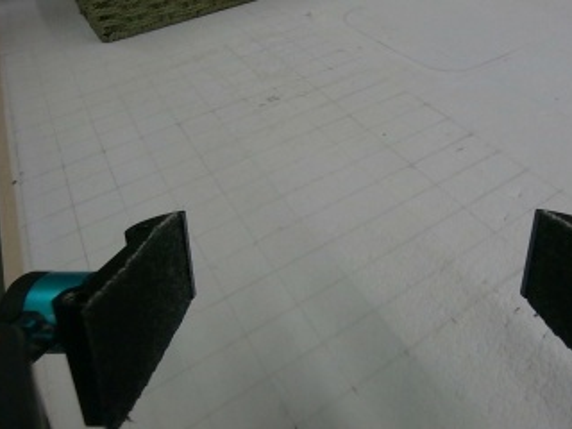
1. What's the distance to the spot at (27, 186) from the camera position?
23.2 cm.
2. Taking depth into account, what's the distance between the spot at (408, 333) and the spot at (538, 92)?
20.0 cm.
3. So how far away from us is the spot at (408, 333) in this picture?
14.6 cm.
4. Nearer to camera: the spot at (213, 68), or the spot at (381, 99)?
The spot at (381, 99).
